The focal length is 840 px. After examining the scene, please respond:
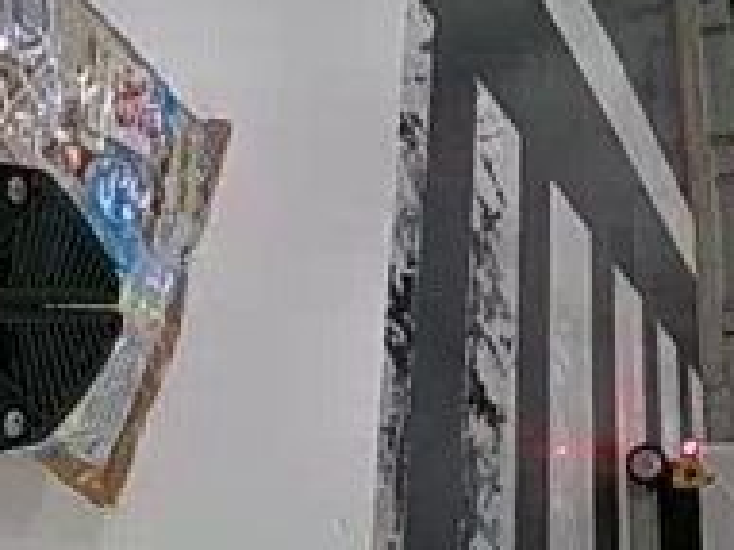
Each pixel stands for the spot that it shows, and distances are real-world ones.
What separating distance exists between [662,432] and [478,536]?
2.691 meters

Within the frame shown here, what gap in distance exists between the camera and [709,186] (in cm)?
667.7

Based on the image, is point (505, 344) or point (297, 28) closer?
point (297, 28)

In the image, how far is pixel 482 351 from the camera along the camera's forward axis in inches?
102.02

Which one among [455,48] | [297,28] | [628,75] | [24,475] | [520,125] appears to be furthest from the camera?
[628,75]

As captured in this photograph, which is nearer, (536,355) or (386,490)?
(386,490)

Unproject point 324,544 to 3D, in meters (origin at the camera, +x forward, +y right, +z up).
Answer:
(0.463, -0.024, -0.151)

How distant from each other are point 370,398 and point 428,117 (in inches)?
79.83

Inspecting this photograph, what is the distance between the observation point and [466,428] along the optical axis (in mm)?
2424

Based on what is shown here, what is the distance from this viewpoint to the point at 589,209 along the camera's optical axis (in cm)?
393.2

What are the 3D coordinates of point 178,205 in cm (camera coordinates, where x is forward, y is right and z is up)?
(32.8, -7.3, 2.7)

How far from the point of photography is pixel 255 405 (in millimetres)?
430

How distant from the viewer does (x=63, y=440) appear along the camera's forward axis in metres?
0.273

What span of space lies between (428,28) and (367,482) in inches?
88.01

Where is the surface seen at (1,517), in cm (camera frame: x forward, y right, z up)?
(29.7, -13.1, -8.7)

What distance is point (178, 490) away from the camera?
374 millimetres

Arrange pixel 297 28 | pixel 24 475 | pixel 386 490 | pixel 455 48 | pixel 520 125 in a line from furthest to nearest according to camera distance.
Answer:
pixel 520 125, pixel 455 48, pixel 386 490, pixel 297 28, pixel 24 475

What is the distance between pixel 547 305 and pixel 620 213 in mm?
1482

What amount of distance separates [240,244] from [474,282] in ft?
7.279

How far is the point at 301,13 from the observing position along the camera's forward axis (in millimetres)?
529

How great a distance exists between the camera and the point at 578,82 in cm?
403.5

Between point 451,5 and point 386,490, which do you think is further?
point 451,5

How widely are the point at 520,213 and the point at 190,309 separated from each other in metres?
2.755
